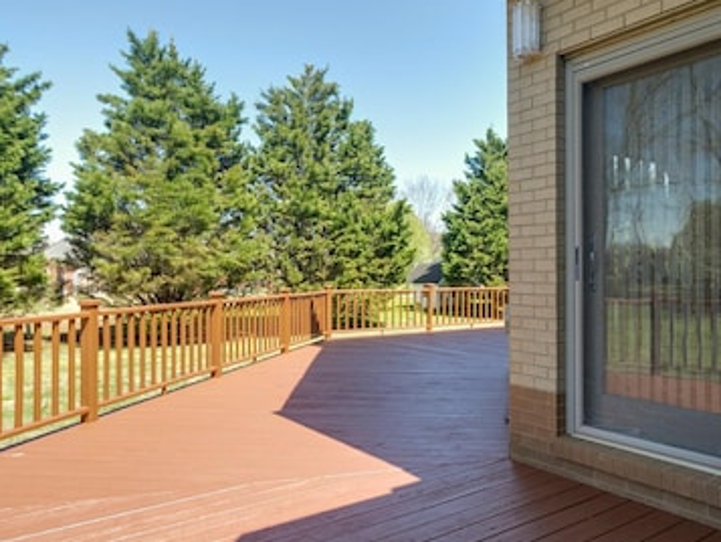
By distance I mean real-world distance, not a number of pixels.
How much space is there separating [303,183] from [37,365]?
1567cm

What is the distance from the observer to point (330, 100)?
67.5ft

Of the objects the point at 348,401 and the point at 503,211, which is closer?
the point at 348,401

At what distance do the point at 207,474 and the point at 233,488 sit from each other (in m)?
0.33

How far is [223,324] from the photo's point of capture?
712 cm

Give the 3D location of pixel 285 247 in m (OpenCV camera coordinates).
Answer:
(-2.20, -0.70, 19.19)

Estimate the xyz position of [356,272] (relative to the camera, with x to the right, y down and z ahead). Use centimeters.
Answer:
(-5, 4, 1936)

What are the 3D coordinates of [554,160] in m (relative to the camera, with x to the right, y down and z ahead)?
(1.01, -0.57, 3.05)

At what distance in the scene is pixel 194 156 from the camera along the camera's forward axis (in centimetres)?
1571

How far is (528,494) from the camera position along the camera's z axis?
282 centimetres

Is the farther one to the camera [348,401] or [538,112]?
[348,401]

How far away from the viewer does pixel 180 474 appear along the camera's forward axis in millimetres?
3507

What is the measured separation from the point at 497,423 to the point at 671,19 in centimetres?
286

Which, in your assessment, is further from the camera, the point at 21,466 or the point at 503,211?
the point at 503,211

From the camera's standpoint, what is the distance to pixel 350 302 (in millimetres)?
11689

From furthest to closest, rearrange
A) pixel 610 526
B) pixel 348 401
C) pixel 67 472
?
pixel 348 401, pixel 67 472, pixel 610 526

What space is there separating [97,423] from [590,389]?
3690 millimetres

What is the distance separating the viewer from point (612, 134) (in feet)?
9.55

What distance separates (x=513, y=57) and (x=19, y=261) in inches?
541

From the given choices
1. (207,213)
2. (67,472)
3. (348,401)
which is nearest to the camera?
(67,472)

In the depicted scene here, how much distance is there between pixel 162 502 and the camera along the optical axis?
3047 millimetres

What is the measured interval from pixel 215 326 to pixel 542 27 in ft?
16.3

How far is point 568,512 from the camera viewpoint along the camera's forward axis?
2.57m
